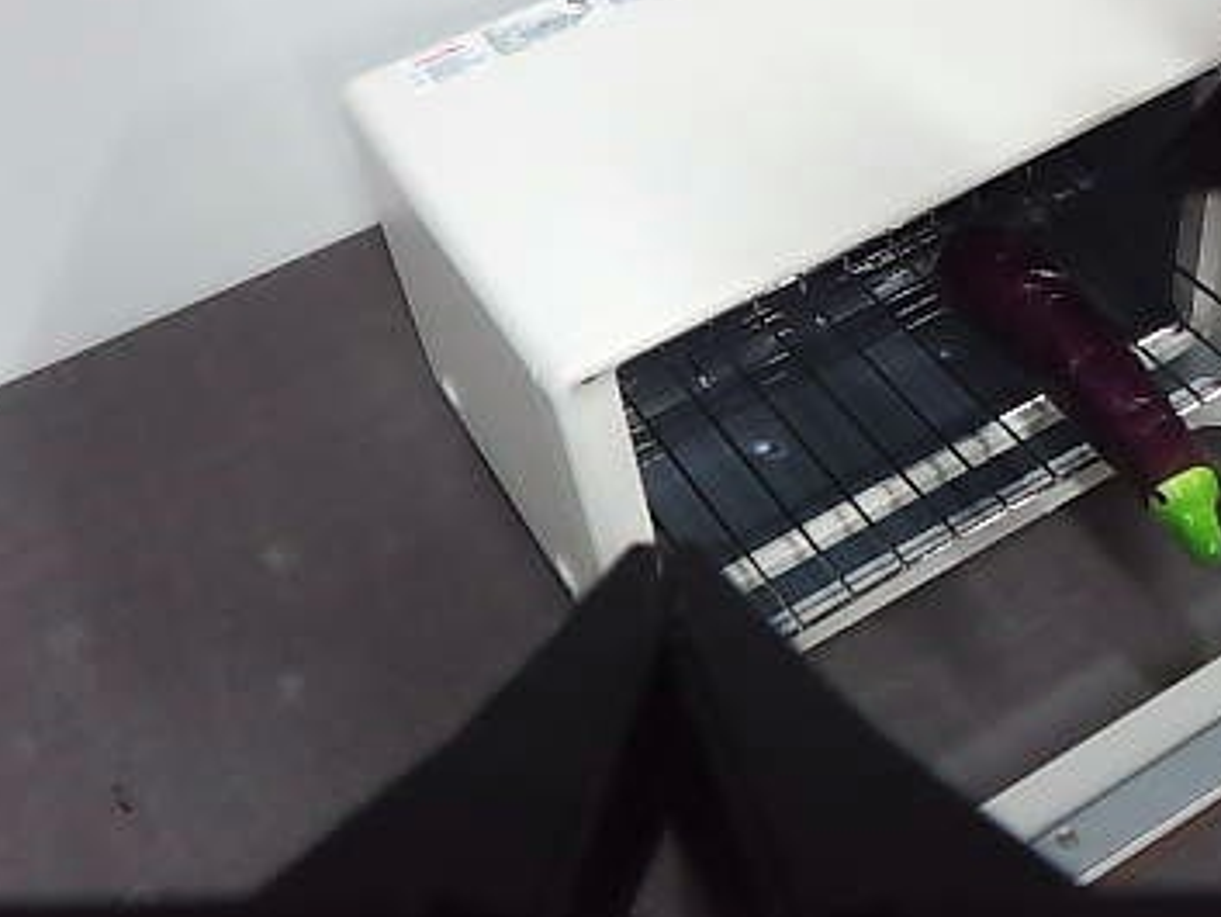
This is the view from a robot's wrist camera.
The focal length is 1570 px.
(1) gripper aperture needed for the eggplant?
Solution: approximately 33mm
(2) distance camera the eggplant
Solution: approximately 643mm
